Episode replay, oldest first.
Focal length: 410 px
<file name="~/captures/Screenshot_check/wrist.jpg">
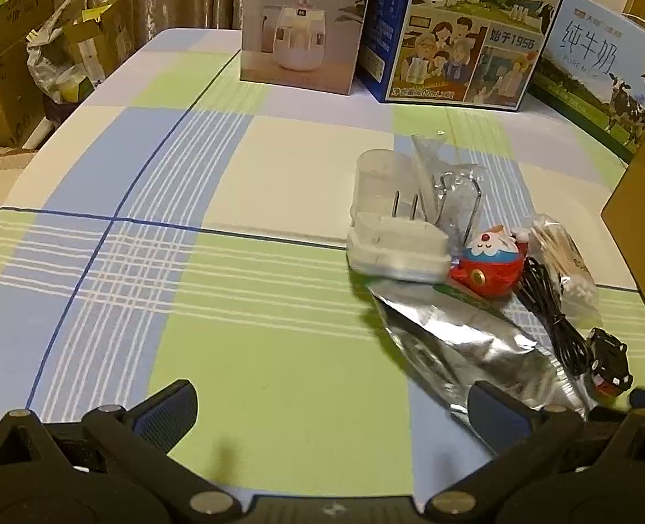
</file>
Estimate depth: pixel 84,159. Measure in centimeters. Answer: 34.0 centimeters
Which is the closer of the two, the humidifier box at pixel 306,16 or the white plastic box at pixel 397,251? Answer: The white plastic box
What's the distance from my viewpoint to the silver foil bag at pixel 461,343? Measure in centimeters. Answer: 21.7 centimeters
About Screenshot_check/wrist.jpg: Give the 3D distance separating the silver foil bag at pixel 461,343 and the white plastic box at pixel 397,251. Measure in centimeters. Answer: 6.9 centimeters
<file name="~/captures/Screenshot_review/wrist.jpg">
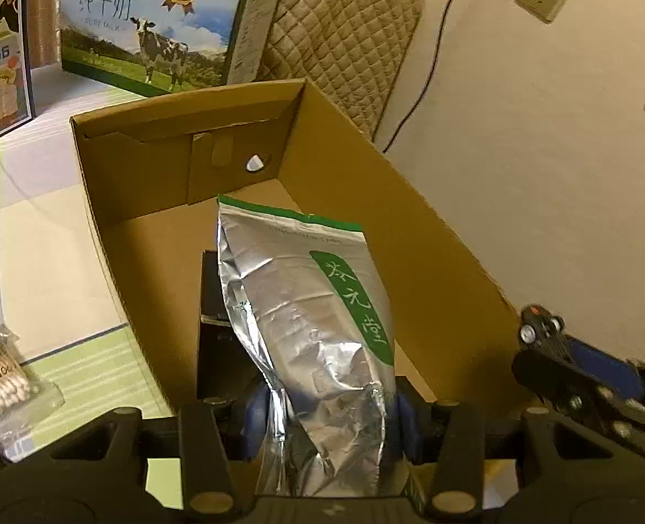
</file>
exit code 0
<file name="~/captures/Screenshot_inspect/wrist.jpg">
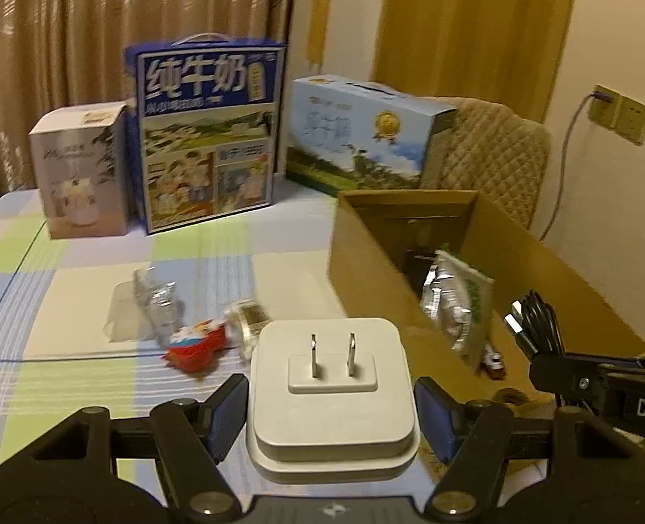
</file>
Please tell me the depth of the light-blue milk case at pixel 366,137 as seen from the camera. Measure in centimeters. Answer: 68.4 centimeters
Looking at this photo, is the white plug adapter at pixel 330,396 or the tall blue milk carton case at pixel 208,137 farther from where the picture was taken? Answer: The tall blue milk carton case
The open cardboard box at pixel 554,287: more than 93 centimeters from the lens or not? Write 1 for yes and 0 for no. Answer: 0
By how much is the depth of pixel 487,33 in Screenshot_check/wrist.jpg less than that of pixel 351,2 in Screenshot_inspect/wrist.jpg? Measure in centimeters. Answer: 42.9 centimeters
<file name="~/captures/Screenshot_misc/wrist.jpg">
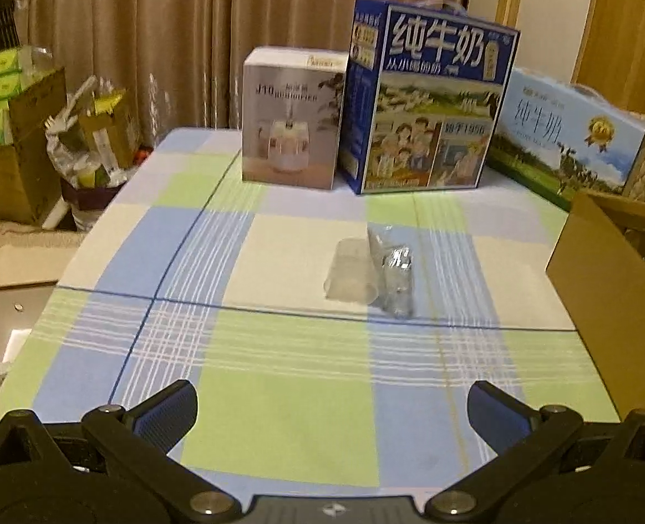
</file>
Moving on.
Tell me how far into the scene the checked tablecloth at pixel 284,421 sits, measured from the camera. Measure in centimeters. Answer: 31.3 centimeters
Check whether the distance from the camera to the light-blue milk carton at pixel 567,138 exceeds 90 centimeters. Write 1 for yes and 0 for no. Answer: 0
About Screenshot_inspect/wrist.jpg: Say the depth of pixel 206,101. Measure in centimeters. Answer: 54.8 centimeters
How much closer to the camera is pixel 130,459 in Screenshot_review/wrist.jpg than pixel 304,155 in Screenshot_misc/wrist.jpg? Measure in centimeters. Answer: 50.2 centimeters
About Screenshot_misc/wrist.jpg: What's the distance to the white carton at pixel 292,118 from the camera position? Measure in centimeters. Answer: 53.8 centimeters
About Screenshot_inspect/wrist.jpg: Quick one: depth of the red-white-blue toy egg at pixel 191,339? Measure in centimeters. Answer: 39.5 centimeters
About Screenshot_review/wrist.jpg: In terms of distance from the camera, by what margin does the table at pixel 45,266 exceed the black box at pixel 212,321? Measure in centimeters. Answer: 11.7 centimeters
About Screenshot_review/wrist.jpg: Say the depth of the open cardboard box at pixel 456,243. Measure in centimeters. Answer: 28.4 centimeters
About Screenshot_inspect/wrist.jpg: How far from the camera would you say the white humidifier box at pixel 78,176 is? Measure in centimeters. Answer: 52.4 centimeters
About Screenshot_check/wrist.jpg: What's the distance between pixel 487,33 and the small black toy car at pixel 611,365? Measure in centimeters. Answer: 39.7 centimeters
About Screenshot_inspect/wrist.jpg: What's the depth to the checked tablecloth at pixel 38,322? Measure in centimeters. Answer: 42.8 centimeters
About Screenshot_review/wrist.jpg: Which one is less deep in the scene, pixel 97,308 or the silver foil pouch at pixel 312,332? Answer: The silver foil pouch at pixel 312,332
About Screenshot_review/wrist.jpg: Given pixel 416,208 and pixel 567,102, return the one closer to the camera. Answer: Pixel 416,208
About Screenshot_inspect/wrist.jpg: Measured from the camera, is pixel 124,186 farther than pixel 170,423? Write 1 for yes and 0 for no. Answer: 1
